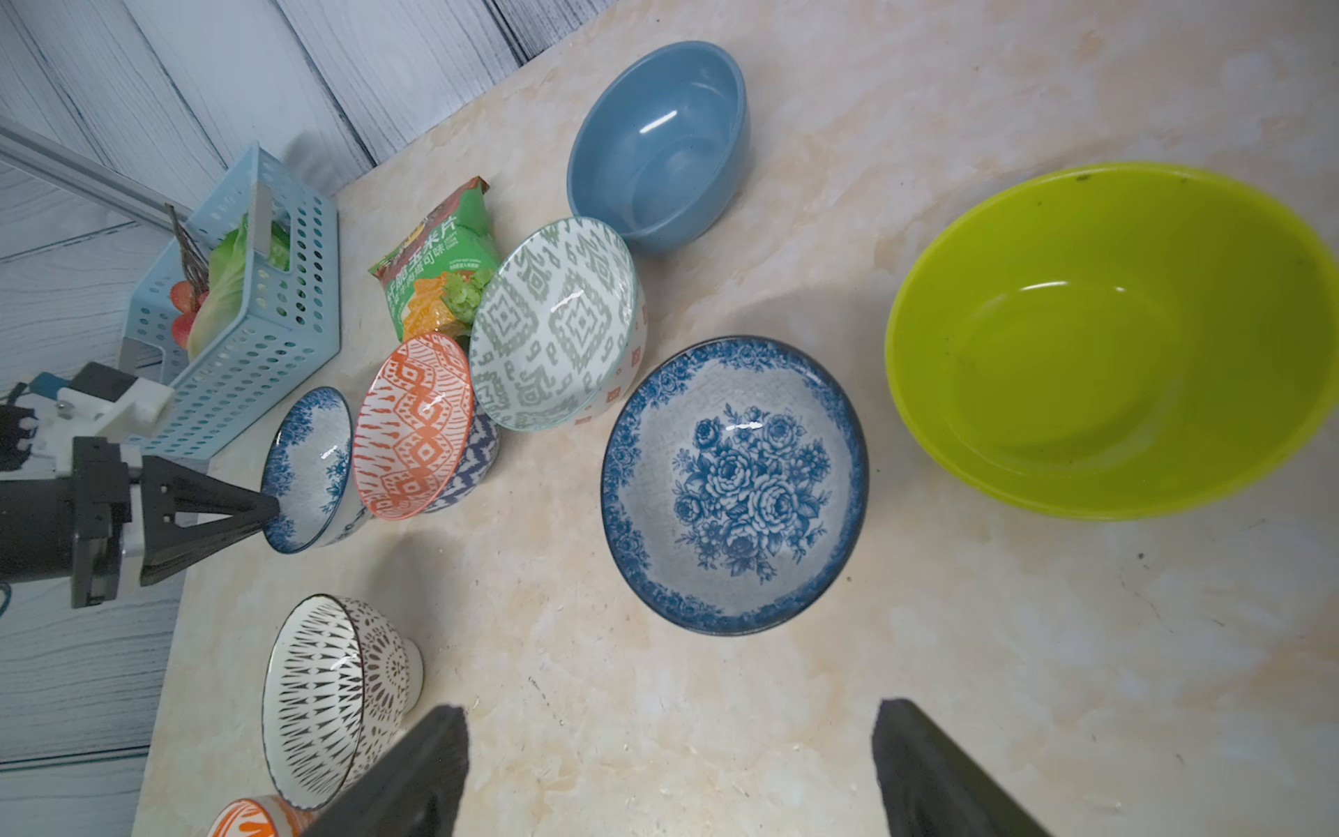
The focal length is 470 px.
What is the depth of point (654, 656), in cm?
24.6
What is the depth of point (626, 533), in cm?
20.4
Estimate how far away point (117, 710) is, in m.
0.495
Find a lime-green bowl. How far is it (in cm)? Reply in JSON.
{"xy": [1108, 340], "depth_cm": 17.7}
